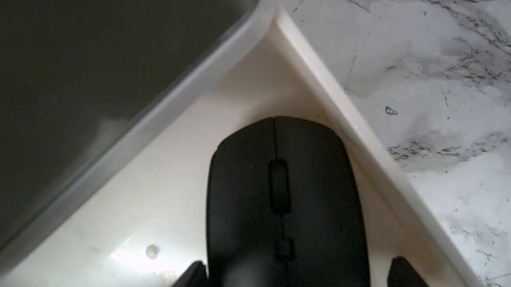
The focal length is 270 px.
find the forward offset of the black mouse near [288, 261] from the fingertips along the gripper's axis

Roughly 0.5 cm.

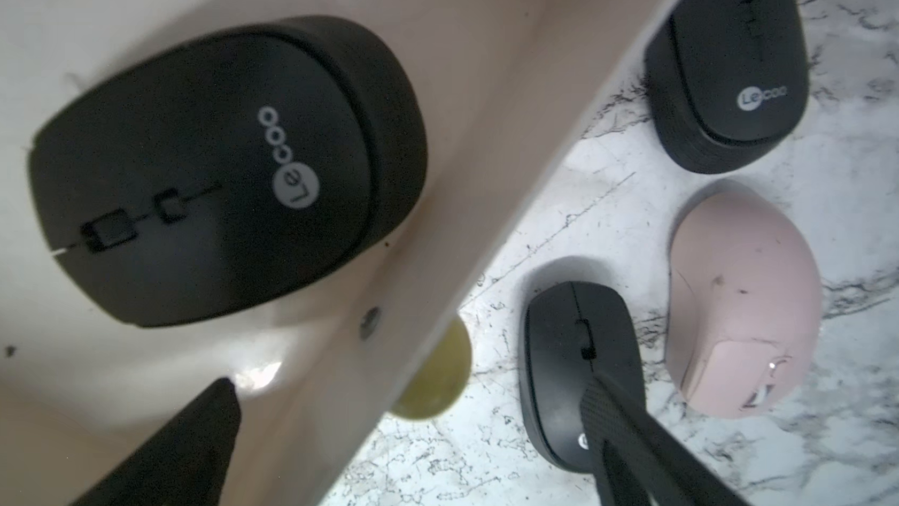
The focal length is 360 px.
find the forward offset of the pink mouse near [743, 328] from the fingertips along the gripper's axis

Roughly 6.2 cm.

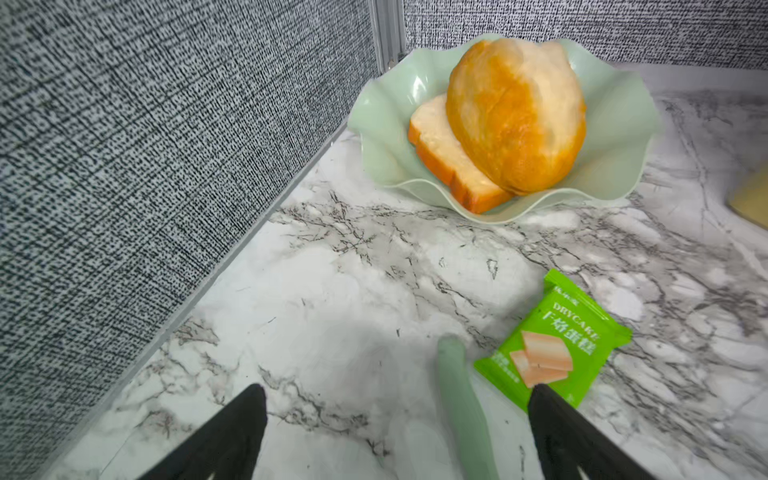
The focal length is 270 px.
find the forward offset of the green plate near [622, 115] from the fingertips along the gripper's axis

Roughly 15.7 cm.

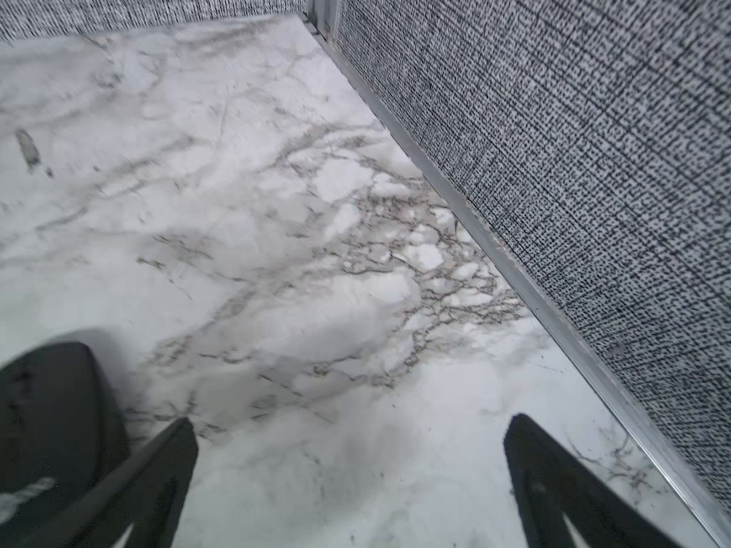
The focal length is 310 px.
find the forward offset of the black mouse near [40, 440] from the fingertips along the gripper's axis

Roughly 2.6 cm.

